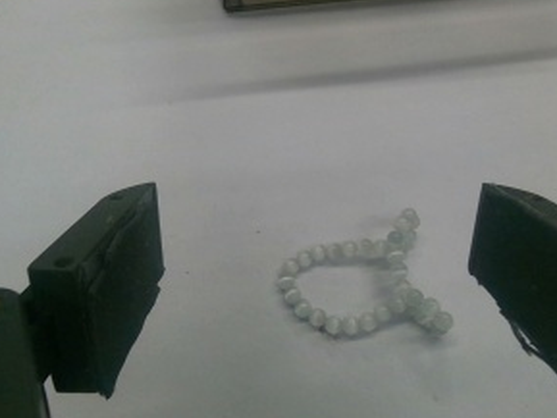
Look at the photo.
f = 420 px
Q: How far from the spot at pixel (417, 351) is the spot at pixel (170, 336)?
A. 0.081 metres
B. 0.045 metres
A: A
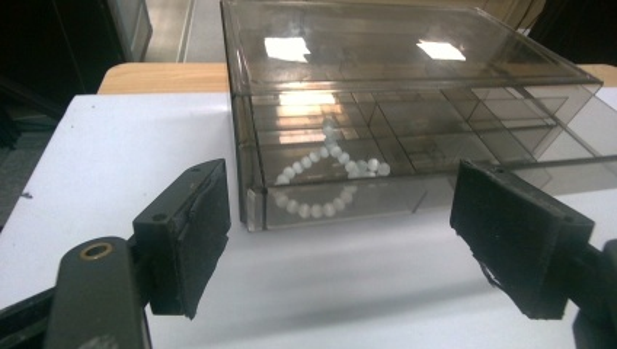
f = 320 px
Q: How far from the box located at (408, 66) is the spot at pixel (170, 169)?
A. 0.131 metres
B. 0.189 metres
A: B
